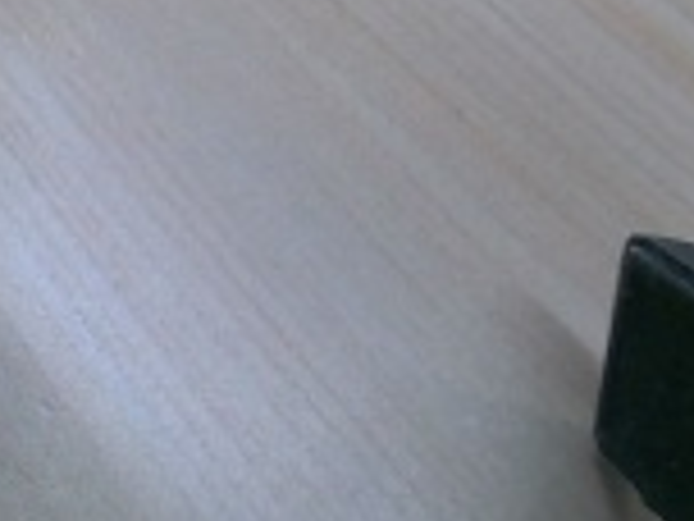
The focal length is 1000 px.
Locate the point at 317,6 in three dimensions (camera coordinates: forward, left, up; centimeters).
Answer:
(13.1, 0.4, 3.3)

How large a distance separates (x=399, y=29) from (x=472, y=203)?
26mm

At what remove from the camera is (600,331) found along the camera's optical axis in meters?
0.116

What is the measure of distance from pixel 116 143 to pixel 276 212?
2.1cm

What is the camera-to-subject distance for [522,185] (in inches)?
4.83

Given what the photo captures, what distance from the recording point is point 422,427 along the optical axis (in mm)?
107

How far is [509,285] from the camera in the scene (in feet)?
0.381

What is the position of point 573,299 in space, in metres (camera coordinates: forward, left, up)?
(0.117, -0.024, -0.004)

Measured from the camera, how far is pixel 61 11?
0.124 m

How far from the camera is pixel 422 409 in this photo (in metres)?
0.108

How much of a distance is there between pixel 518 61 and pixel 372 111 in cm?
2.1

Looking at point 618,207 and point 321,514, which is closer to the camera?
point 321,514

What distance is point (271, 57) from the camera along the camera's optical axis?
0.413 feet

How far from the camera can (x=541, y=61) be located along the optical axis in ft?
0.433

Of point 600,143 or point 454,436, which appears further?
point 600,143

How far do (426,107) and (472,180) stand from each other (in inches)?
0.44

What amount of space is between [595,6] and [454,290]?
0.047m

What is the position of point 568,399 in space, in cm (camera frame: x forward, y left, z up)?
(11.1, -2.2, -1.5)

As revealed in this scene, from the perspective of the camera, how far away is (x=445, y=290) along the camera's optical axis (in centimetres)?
11.5

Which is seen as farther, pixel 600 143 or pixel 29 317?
pixel 600 143
